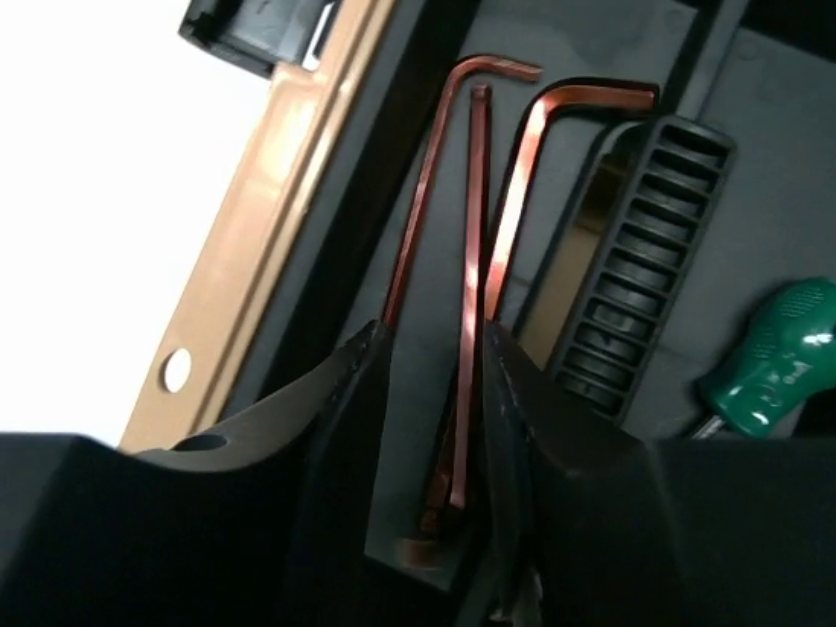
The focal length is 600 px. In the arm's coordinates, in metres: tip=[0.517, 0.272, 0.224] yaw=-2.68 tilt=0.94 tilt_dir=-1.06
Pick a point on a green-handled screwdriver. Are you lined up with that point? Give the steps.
Green-handled screwdriver: at (813, 334)
Spot straight below the gripper: (458, 325)
Gap right in the picture ≈ 0.120 m
Gap up in the picture ≈ -0.001 m
Picture right, in the arm's axes = (cos(yaw), sin(yaw)) = (cos(-2.68), sin(-2.68)) = (-0.895, -0.445)
Picture up, in the arm's axes = (-sin(yaw), cos(yaw)) = (0.445, -0.895)
Move = gap right × picture right + gap up × picture up = 0.120 × (-0.895, -0.445) + (-0.001) × (0.445, -0.895) = (-0.108, -0.053) m
New position = tip + move = (0.517, 0.272) + (-0.108, -0.053) = (0.409, 0.219) m
Distance to move = √((-0.108)² + (-0.053)²) = 0.120 m
Lined up (within 0.02 m)? 0.120 ≥ 0.02, so no
